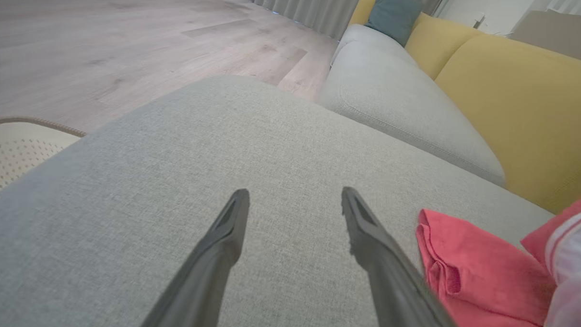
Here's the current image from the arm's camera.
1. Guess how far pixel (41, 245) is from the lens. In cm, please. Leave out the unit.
14.6
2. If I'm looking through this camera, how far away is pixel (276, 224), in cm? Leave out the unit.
20.4
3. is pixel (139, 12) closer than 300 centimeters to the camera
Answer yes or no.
yes
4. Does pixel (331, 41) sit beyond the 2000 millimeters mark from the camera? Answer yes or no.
yes
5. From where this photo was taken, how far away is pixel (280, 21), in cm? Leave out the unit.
299.7
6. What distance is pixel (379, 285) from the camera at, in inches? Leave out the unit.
2.7
